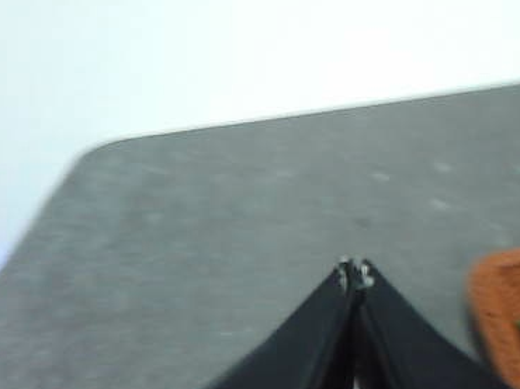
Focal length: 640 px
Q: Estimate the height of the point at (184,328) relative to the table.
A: approximately 0.000 meters
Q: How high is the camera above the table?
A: approximately 0.328 meters
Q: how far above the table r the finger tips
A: approximately 0.243 meters
